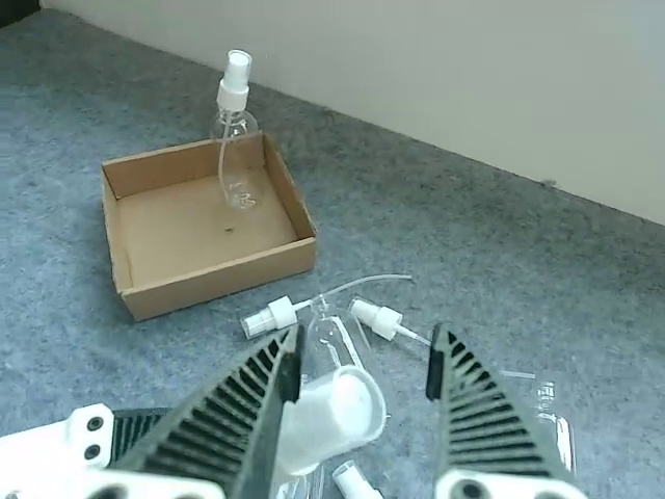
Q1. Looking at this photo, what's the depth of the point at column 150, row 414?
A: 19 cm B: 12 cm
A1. A

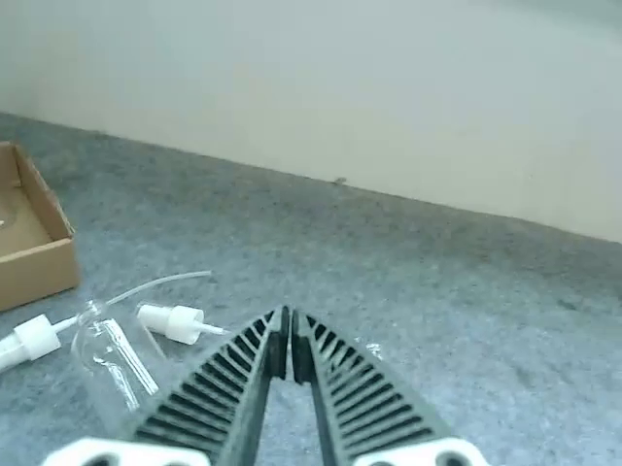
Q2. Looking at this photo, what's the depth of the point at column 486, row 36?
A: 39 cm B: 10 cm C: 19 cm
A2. A

